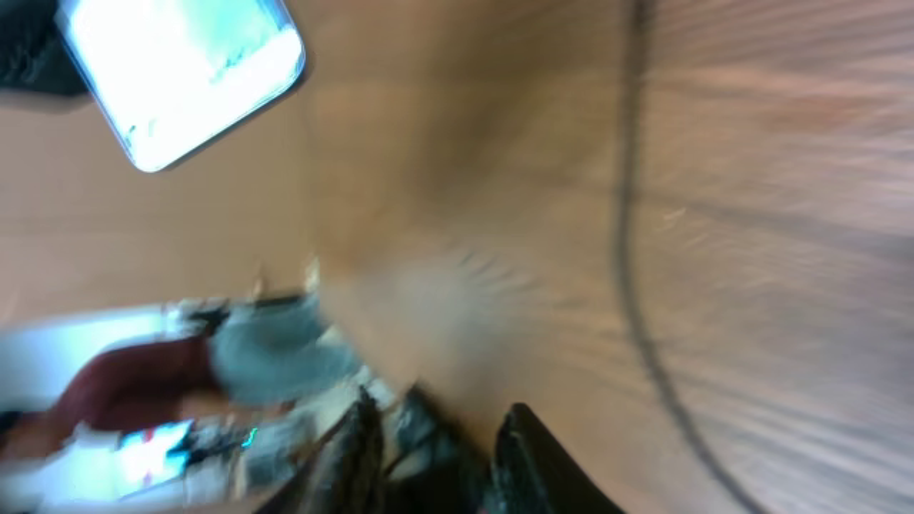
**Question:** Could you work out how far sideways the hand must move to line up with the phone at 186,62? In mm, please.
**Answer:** Left: 93 mm.

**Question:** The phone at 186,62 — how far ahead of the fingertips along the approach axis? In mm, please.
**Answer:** 100 mm.

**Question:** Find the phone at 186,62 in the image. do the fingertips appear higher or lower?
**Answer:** Lower.

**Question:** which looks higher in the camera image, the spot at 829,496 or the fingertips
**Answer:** The fingertips.

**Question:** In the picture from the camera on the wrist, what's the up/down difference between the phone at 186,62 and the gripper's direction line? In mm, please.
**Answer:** Up: 66 mm.

